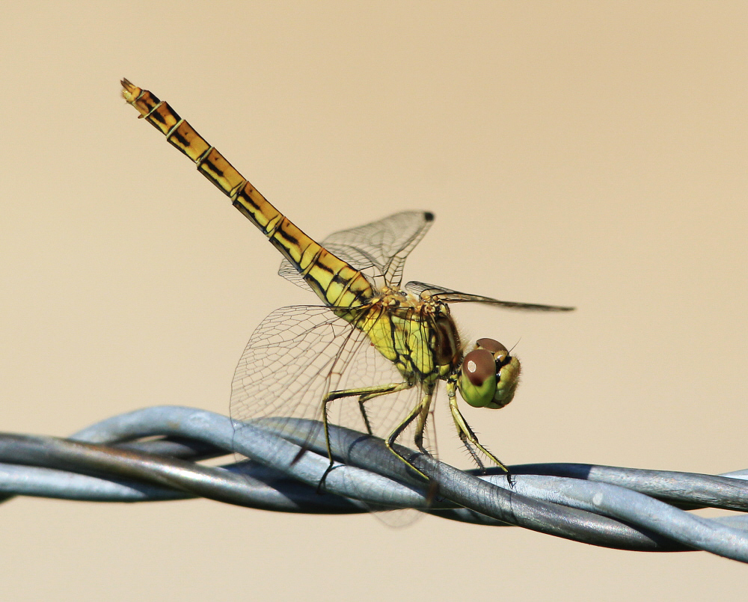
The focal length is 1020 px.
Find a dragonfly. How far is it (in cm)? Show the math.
Position in the image: (353, 322)
Edges: (121, 83), (506, 468)
Apparent size = √((506 - 121)² + (468 - 83)²) = 544 px
Physical size ≈ 4.0 cm
Distance from the camera = focal length × physical size / apparent size = 1020 × 4.0 / 544 = 7.5 cm
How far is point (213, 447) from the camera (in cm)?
5.5
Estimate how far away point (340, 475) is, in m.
0.053
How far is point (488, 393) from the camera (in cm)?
7.1
